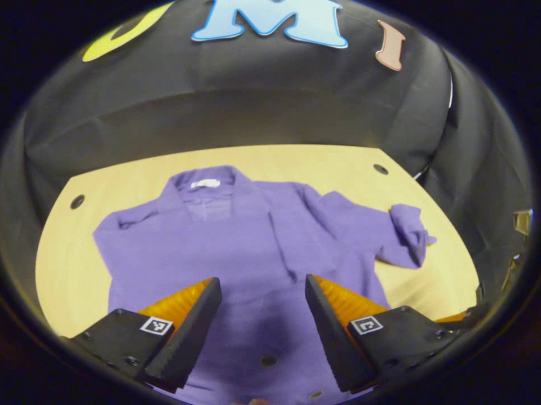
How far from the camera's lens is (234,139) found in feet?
1.490

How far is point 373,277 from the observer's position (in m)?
0.227

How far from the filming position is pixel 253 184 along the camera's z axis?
0.335m

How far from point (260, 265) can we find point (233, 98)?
1.340 ft

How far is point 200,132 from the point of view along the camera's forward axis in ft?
1.344

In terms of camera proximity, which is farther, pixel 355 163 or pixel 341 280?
pixel 355 163

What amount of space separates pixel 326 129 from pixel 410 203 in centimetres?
33.6

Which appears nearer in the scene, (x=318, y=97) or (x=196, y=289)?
(x=196, y=289)

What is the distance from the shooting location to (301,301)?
19.0cm

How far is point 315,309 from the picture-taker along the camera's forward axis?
0.103 metres

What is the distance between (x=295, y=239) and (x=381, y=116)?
1.785 ft

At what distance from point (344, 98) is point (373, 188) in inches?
11.70

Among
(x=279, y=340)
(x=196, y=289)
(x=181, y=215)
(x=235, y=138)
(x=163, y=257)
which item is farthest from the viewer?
(x=235, y=138)

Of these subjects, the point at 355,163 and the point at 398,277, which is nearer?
the point at 398,277

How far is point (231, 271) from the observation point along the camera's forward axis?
0.690ft

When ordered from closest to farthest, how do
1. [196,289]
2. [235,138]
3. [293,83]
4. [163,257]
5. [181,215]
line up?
[196,289], [163,257], [181,215], [293,83], [235,138]

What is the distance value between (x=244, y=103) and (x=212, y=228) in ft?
1.121

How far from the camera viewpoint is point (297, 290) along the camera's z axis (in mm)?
203

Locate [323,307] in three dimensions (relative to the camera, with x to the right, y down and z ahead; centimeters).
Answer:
(3.3, 7.3, 8.9)

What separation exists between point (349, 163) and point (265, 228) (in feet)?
1.092

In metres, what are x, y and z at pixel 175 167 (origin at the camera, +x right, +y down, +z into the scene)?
(-0.231, -0.098, 0.390)

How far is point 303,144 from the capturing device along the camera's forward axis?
0.514 metres

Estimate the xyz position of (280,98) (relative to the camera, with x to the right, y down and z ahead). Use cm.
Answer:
(2.8, -29.6, 38.2)
